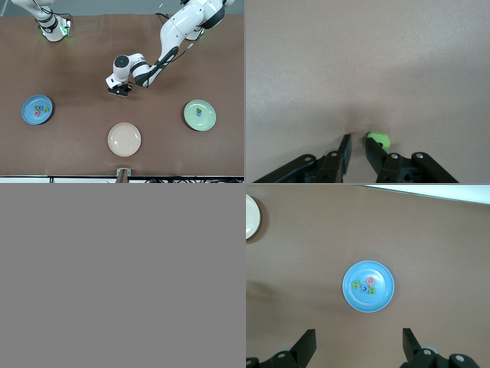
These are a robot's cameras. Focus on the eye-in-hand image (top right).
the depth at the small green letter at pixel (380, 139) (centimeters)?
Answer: 15.4 centimeters.
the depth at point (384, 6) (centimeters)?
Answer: 14.8 centimeters.
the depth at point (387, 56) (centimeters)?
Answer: 15.2 centimeters.
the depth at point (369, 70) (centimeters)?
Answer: 15.3 centimeters.
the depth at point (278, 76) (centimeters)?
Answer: 15.3 centimeters.
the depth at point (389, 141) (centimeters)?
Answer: 15.4 centimeters.
